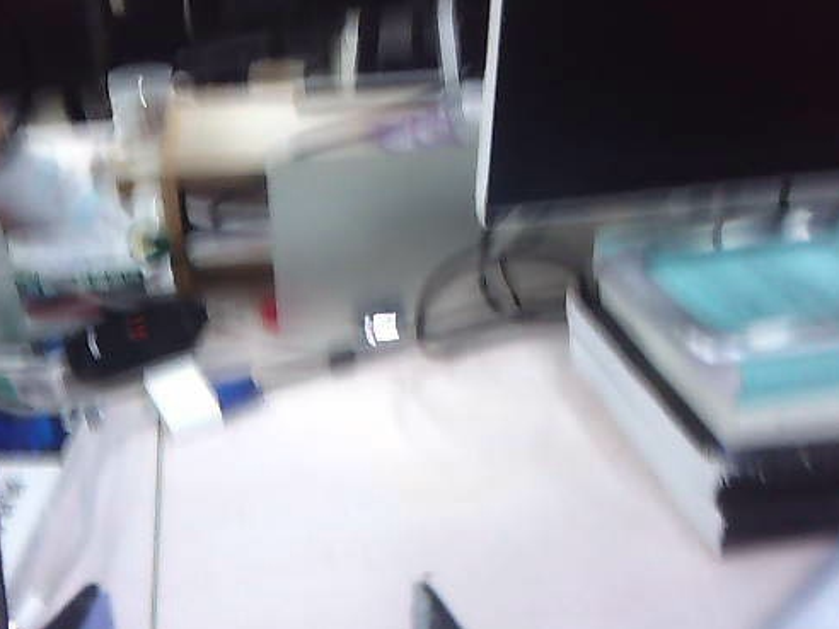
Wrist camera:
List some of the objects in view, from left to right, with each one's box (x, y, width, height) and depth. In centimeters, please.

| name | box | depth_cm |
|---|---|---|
| black electronic device | [65, 297, 143, 85] | 58.8 |
| black cable | [414, 242, 67, 104] | 62.8 |

